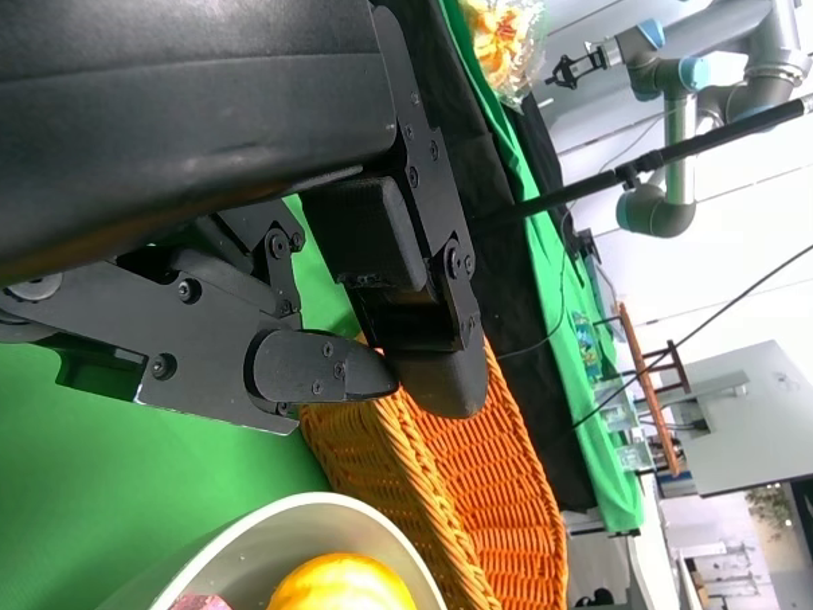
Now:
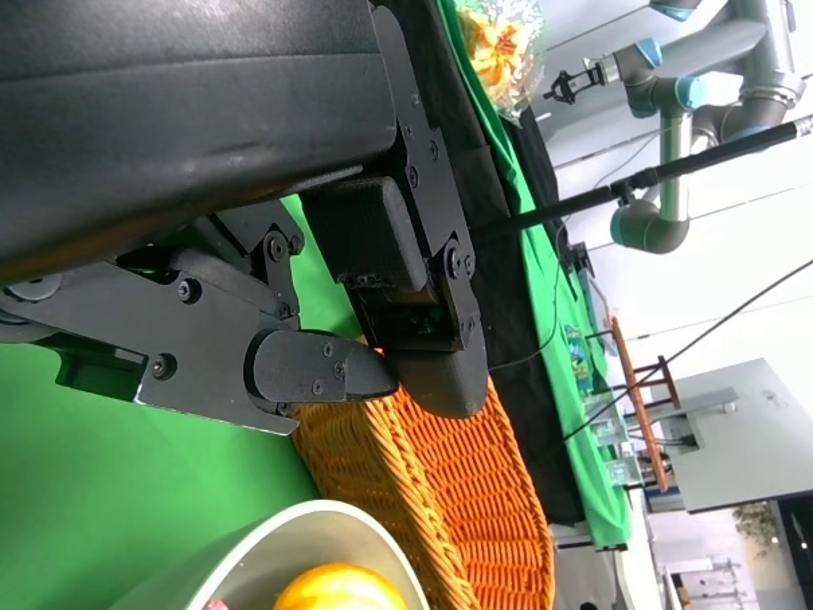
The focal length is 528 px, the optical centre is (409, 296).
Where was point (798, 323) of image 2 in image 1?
[809, 304]
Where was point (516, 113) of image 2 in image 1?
[518, 99]
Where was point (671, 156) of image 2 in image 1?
[676, 138]
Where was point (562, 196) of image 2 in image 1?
[566, 182]
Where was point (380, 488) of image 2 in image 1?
[391, 477]
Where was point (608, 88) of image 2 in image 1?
[610, 71]
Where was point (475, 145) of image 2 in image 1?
[477, 133]
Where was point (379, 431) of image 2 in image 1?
[388, 421]
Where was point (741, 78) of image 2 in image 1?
[745, 57]
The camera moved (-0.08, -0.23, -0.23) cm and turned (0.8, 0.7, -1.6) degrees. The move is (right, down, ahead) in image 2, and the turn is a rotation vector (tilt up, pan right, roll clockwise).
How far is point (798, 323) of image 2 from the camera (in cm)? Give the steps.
In image 1: (809, 304)
Lens distortion: too large to triangulate
Depth by eye ≈ 190.3 cm
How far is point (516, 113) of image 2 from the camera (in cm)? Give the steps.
In image 1: (518, 99)
Lens distortion: small
Corrected for the turn = (518, 99) rotated by (-0.8, -0.7, 1.6) degrees = (516, 111)
Disparity in y = 111 - 113 = -2 px, too small to triangulate
Depth by eye ≈ 94.7 cm
